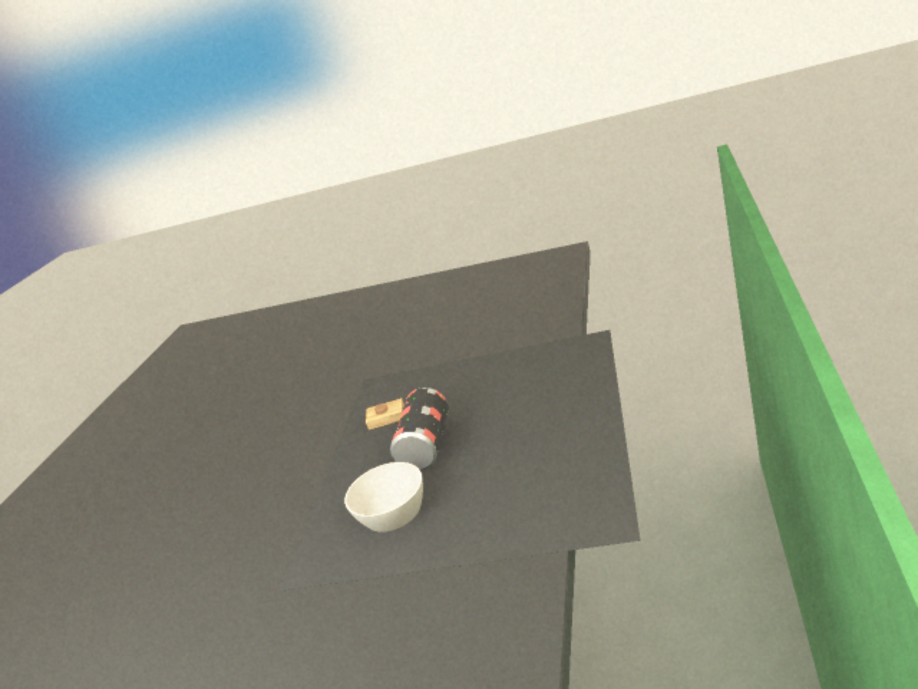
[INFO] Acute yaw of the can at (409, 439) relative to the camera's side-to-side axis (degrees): 82°
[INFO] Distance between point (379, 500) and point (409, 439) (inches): 3.6 in
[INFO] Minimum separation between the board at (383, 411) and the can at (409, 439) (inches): 1.4 in
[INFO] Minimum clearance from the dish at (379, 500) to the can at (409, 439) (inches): 0.9 in
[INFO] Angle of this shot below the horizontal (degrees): 26°
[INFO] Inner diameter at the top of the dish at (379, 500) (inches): 4.0 in
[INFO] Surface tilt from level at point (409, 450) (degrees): 90°
